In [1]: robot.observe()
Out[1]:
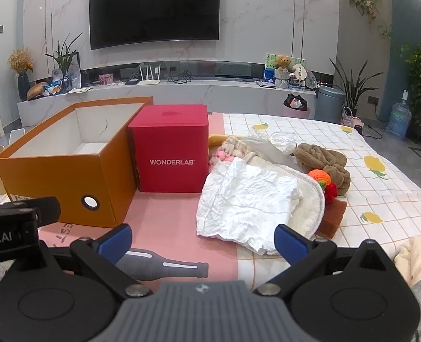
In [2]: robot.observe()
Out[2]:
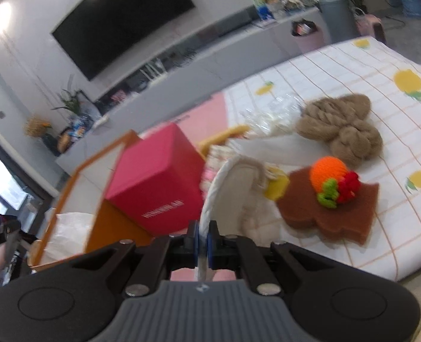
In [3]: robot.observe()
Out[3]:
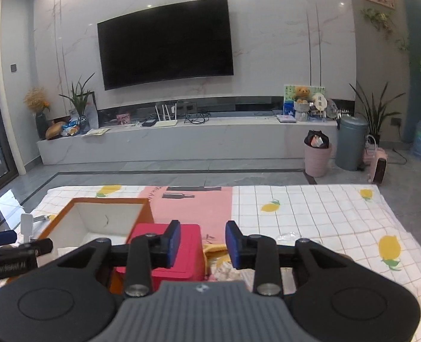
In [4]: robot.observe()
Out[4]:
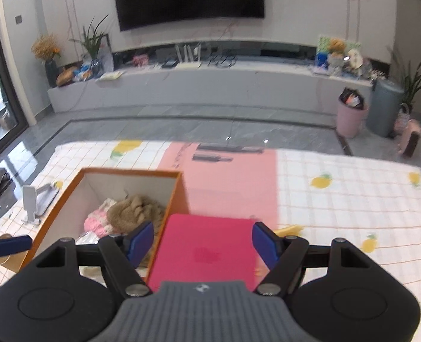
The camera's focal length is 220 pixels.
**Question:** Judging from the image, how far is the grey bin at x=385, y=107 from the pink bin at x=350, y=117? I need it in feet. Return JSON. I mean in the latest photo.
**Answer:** {"value_ft": 1.3}

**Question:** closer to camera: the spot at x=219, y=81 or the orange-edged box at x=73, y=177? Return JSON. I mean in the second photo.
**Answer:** {"value": "orange-edged box at x=73, y=177"}

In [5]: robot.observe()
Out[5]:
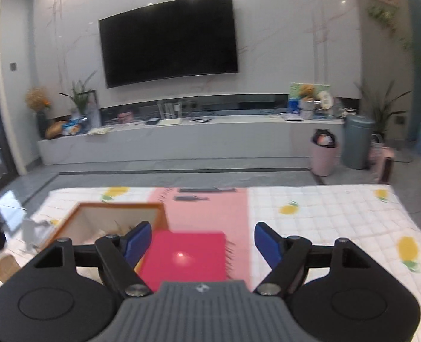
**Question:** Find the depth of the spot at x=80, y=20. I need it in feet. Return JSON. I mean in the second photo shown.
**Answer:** {"value_ft": 4.5}

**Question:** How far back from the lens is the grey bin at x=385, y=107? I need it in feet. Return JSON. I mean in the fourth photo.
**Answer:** {"value_ft": 3.9}

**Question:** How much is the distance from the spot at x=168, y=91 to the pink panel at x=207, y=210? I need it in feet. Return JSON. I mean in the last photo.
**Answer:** {"value_ft": 5.2}

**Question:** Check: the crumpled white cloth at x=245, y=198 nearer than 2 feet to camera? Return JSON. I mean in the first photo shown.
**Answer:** {"value": true}

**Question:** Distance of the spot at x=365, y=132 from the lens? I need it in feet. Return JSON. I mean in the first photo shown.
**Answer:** {"value_ft": 6.3}

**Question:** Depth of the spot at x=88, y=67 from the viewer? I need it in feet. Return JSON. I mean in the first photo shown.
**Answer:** {"value_ft": 6.1}

